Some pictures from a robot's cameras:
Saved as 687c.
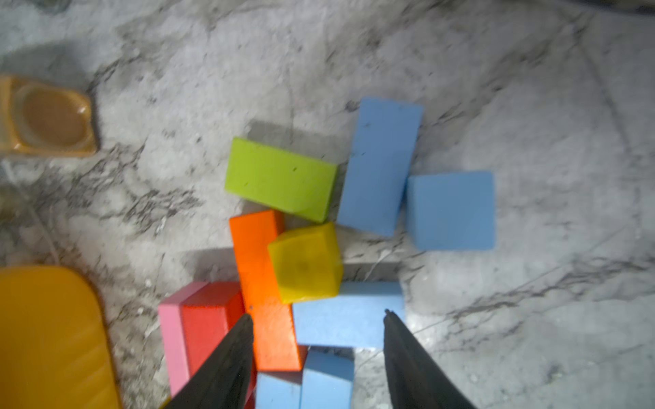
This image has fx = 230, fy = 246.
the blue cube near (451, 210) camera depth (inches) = 4
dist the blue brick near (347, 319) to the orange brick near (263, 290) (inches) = 2
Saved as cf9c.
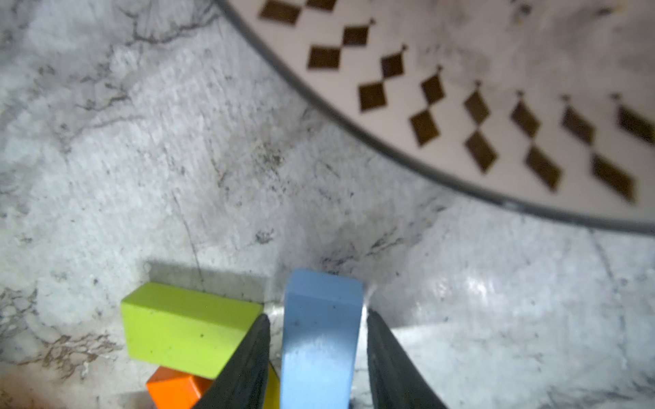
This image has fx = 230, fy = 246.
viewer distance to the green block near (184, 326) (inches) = 4
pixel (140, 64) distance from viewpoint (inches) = 4
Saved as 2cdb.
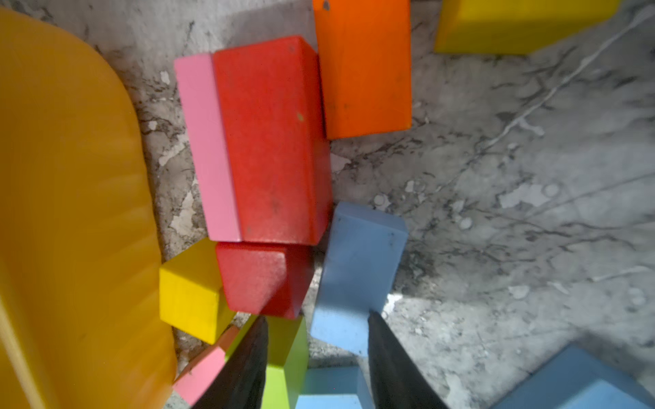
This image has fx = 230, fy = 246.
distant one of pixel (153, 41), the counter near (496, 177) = pixel (153, 41)
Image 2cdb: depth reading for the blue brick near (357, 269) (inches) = 4
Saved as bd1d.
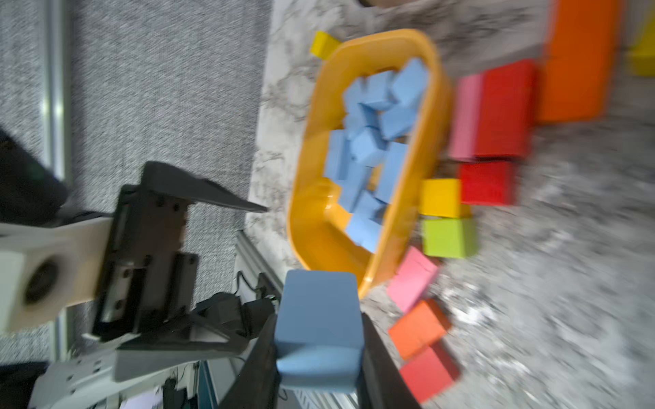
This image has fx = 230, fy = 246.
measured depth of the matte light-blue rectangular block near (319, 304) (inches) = 3
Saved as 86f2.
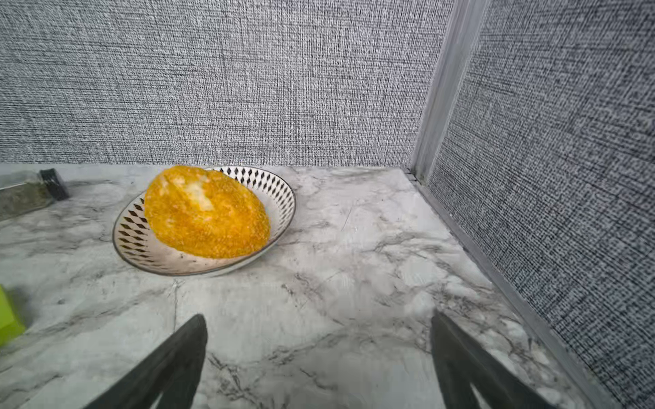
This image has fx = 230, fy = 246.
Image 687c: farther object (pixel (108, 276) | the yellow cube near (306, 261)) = pixel (108, 276)
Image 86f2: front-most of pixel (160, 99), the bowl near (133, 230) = bowl near (133, 230)
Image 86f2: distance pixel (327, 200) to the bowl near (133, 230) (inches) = 10
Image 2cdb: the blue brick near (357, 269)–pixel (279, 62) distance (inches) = 3
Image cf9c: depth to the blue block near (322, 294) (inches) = 3
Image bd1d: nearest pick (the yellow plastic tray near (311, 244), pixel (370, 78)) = pixel (370, 78)
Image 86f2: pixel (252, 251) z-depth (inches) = 10
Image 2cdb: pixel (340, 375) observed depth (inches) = 5
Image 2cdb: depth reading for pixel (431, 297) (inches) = 4
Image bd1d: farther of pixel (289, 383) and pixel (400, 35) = pixel (400, 35)
